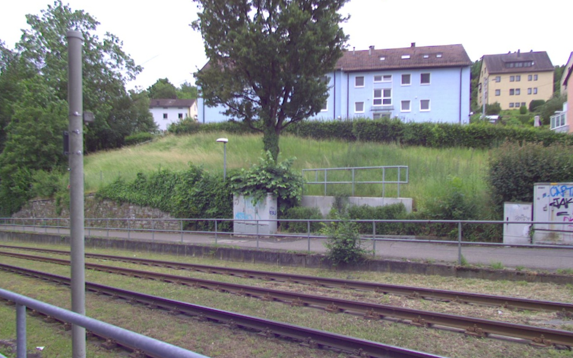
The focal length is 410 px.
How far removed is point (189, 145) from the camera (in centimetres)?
3606

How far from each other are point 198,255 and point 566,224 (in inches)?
407

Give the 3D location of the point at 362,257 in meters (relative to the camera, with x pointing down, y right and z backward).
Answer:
(1.83, 1.82, -9.83)

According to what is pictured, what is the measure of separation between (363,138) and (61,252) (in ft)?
77.5

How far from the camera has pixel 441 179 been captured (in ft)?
44.2

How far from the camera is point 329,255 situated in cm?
1047

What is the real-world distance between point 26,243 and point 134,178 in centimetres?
732

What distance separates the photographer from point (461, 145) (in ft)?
104

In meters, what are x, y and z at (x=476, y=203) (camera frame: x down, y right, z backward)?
(0.65, 5.11, -11.18)

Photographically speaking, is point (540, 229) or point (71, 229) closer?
point (540, 229)

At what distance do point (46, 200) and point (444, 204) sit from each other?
3090 cm

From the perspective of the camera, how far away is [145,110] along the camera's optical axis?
55410 millimetres

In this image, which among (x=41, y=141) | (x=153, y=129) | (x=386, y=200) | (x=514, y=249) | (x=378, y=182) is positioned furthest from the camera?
(x=153, y=129)

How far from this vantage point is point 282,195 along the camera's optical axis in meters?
16.0

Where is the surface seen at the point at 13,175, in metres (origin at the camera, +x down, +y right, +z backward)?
(-0.28, -22.96, -34.51)

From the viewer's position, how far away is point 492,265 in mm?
7920

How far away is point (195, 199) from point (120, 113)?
38.7 meters

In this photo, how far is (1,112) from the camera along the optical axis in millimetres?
43286

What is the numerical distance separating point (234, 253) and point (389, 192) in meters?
5.39

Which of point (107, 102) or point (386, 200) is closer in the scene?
point (386, 200)

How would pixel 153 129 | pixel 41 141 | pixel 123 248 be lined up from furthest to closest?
pixel 153 129, pixel 41 141, pixel 123 248

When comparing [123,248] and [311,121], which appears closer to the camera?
[123,248]

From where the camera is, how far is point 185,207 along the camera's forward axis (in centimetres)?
1894
